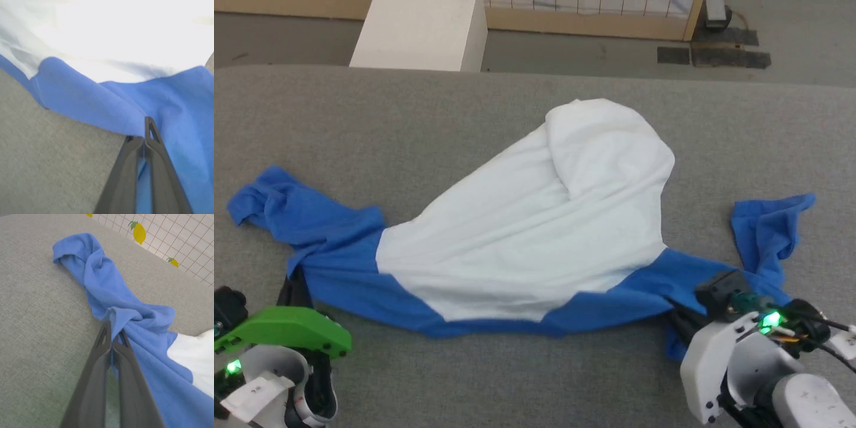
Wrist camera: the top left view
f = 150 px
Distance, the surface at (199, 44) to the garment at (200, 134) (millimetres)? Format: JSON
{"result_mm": 105}
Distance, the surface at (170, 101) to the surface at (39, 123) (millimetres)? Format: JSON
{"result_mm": 138}
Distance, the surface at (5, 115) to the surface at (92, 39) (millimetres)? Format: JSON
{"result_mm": 131}
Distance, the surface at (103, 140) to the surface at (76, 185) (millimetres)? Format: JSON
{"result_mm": 46}
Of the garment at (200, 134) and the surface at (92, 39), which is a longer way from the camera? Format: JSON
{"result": "surface at (92, 39)"}
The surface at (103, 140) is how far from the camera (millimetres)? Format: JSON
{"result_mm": 145}
